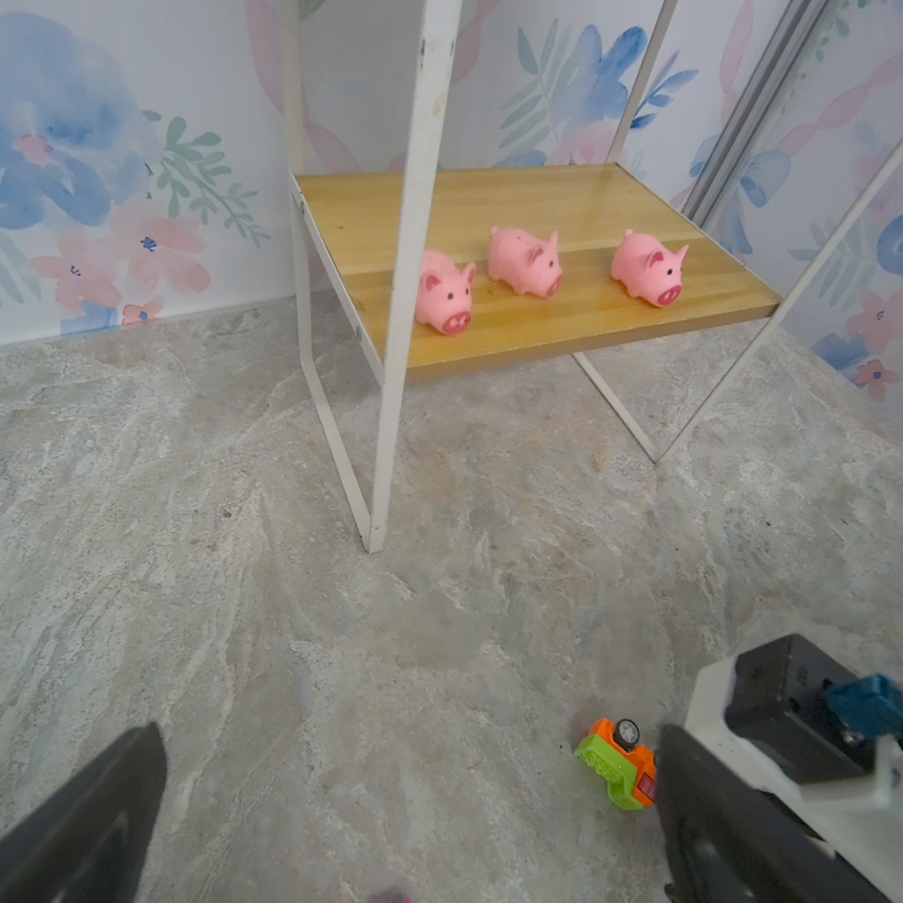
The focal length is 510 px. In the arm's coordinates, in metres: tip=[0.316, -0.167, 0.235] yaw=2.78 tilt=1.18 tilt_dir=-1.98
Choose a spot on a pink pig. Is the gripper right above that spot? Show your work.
Pink pig: pixel (644, 265)
Going straight down, the gripper lands at: (351, 867)
Offset right in the picture ≈ 0.151 m
Offset up in the picture ≈ 0.257 m
Picture right, in the arm's axes = (cos(yaw), sin(yaw)) = (cos(2.78), sin(2.78)) = (-0.935, 0.354)
Picture up, in the arm's axes = (-sin(yaw), cos(yaw)) = (-0.354, -0.935)
Move = offset right × picture right + offset up × picture up = 0.151 × (-0.935, 0.354) + 0.257 × (-0.354, -0.935) = (-0.232, -0.187) m
Goal = tip + move = (0.316, -0.167) + (-0.232, -0.187) = (0.084, -0.354) m
Distance to move = √((-0.232)² + (-0.187)²) = 0.298 m
Lined up (within 0.02 m)? 0.298 ≥ 0.02, so no
